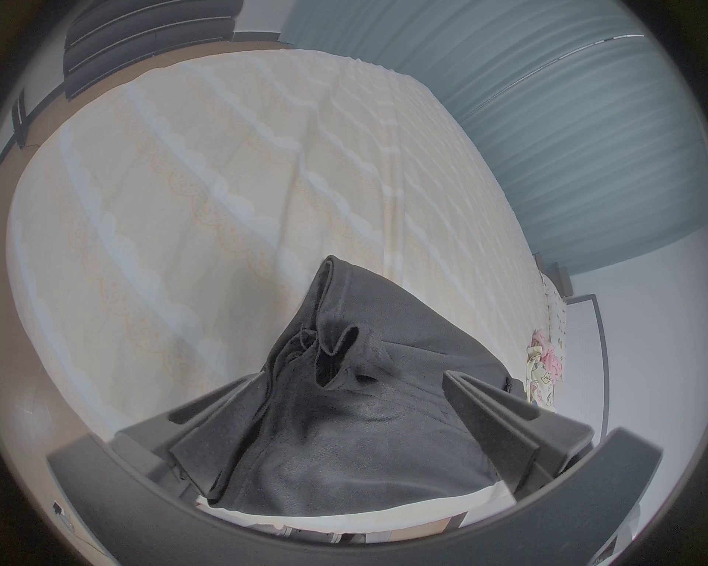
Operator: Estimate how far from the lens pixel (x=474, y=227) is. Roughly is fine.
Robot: Around 35 cm
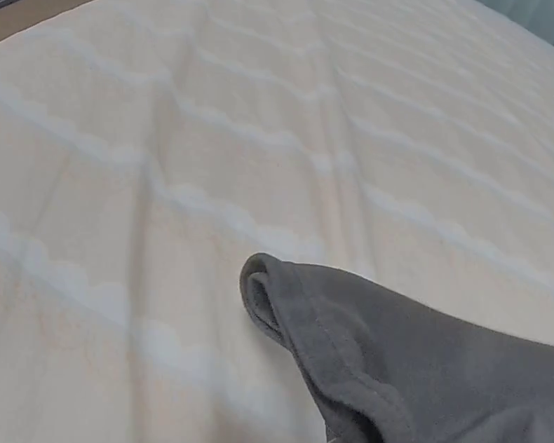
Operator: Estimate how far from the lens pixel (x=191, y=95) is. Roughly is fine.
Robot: Around 27 cm
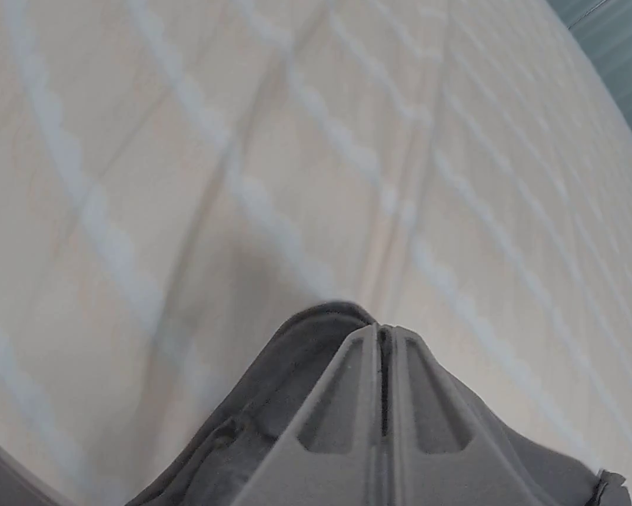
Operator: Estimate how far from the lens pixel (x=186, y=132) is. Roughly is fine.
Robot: Around 16 cm
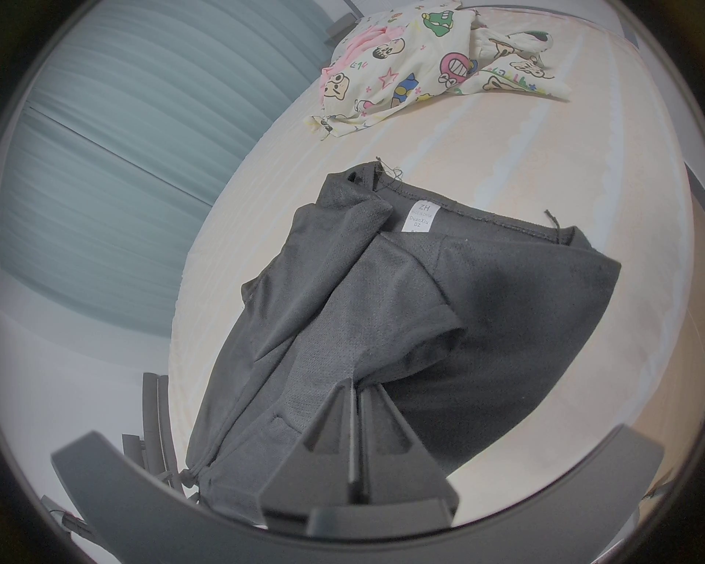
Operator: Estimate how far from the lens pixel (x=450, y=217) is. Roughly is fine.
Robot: Around 11 cm
